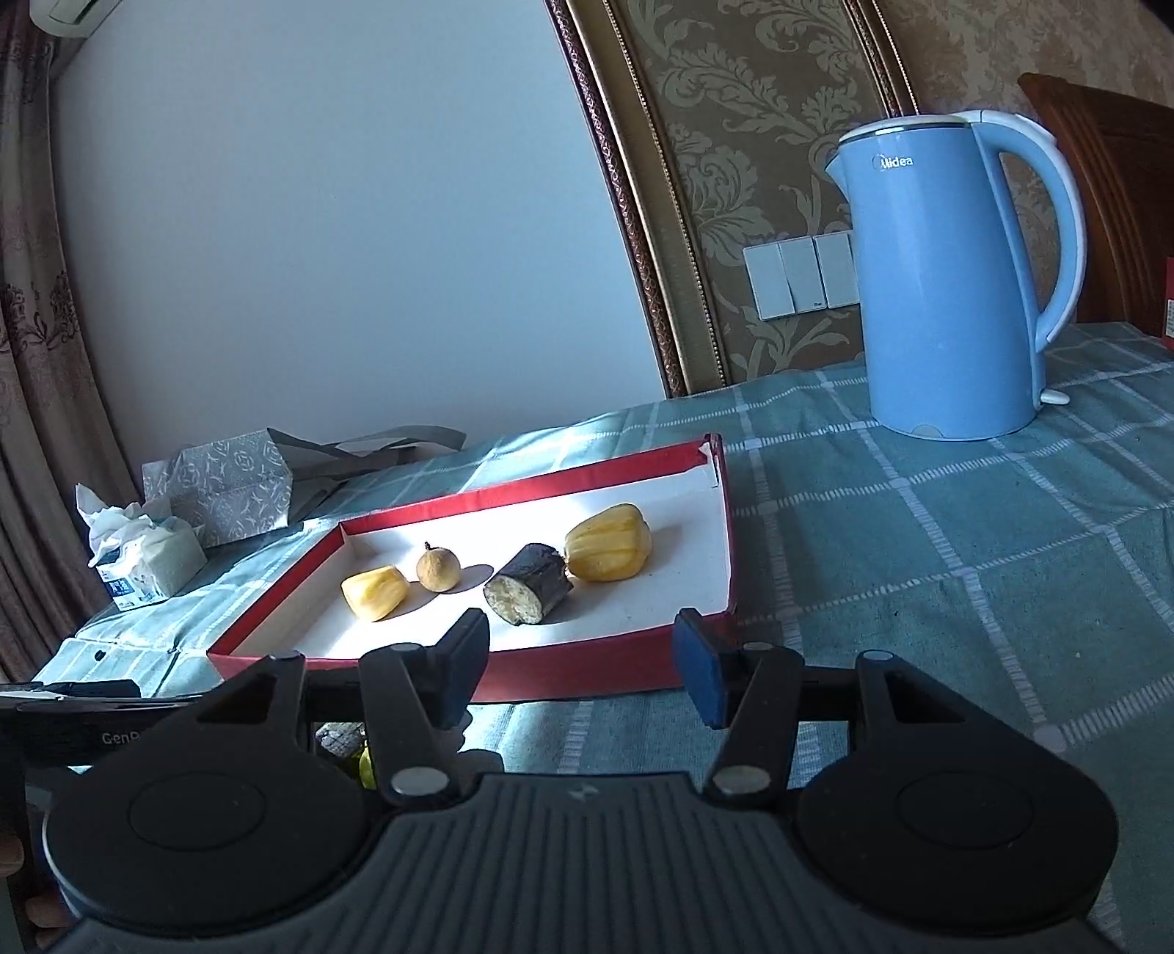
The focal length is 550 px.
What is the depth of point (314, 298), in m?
0.777
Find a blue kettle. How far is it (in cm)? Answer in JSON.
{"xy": [960, 332], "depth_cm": 29.9}
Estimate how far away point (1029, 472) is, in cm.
25.6
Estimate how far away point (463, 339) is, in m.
0.759
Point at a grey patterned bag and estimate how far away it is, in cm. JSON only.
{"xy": [246, 485], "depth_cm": 57.2}
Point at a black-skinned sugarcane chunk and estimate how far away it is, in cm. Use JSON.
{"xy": [532, 584], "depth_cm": 27.1}
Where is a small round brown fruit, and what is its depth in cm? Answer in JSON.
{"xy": [438, 571], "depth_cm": 33.3}
